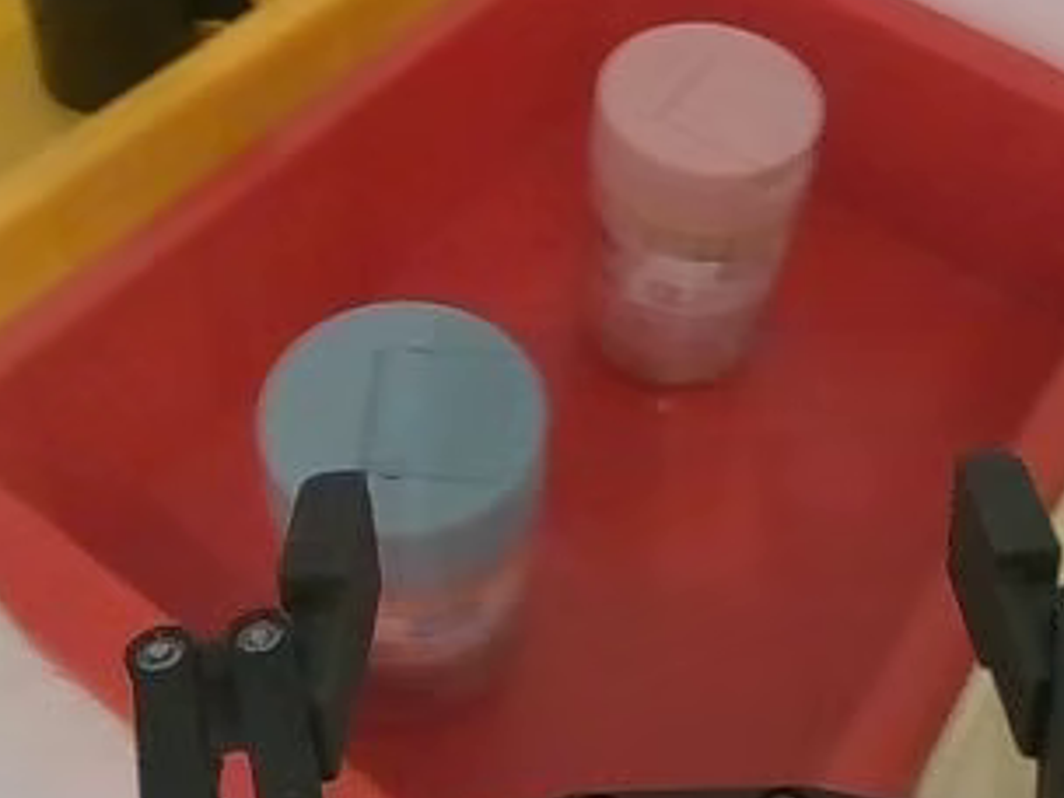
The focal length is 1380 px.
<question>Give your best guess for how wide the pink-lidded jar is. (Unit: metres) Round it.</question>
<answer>0.05</answer>
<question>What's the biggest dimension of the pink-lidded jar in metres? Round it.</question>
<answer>0.09</answer>
